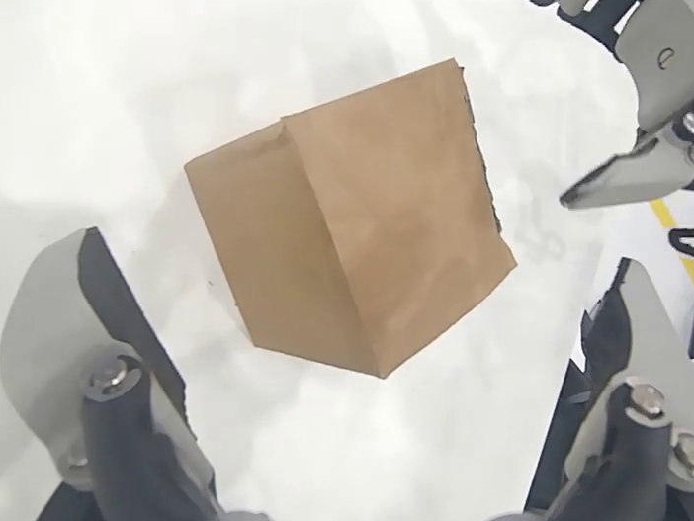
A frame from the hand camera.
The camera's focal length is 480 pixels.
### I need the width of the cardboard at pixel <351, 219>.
I'd estimate 10.6 centimeters.

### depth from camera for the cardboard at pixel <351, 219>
Somewhere near 13.4 centimeters.

